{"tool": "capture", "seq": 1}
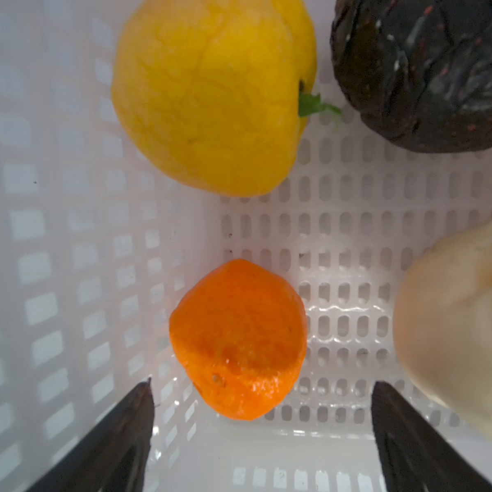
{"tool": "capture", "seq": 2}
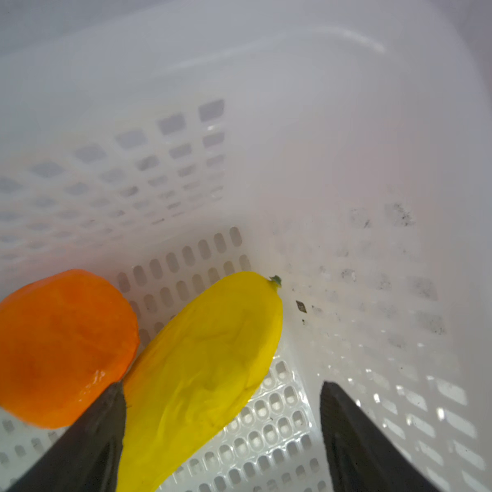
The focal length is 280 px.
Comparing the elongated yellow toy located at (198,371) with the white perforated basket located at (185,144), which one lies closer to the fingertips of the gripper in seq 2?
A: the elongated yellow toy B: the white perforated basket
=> A: the elongated yellow toy
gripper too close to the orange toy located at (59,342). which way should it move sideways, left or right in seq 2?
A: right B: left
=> A: right
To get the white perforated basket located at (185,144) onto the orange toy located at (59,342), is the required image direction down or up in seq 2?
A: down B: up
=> A: down
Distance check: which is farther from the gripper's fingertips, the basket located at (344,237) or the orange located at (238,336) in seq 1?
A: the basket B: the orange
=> A: the basket
